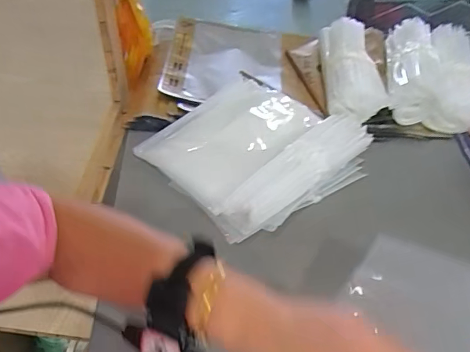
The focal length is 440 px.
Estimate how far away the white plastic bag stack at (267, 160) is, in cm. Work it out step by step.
Opposite edges: (135, 154), (370, 136)
Actual size ≈ 35.4 cm
Size in the image = √((370 - 135)² + (154 - 136)²) = 236 px
Depth = focal length · actual size / size in the image = 440 · 35.4 / 236 = 66.0 cm
